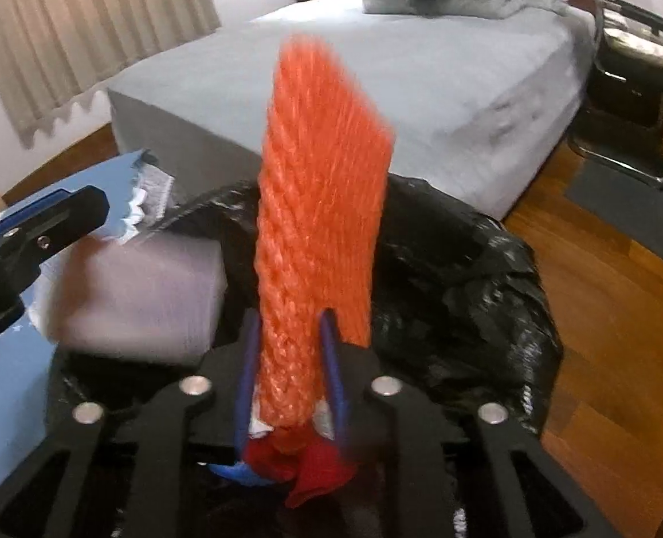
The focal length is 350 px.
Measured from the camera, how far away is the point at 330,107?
0.382 ft

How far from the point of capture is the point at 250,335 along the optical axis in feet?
0.334

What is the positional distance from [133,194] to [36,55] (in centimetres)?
190.8

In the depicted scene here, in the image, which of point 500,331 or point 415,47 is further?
point 415,47

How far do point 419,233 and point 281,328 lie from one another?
0.183 metres

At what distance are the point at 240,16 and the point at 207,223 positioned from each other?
2.520 metres

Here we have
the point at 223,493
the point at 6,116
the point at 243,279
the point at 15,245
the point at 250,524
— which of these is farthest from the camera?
the point at 6,116

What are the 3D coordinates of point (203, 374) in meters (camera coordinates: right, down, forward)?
(-0.033, 0.028, 0.085)

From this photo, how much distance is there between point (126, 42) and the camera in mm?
1520

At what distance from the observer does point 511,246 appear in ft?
0.640

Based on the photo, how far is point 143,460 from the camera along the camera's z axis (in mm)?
52

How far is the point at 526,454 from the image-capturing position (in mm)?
59

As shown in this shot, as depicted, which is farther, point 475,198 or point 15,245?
point 475,198

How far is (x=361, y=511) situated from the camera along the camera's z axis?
0.193 meters

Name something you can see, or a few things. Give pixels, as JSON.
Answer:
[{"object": "grey mat", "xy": [633, 204]}, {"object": "wood floor", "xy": [622, 345]}]

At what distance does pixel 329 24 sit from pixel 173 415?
4.736 feet

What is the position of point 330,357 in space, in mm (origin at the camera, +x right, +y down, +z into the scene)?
(0, 24, 95)

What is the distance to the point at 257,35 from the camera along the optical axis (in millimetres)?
1165
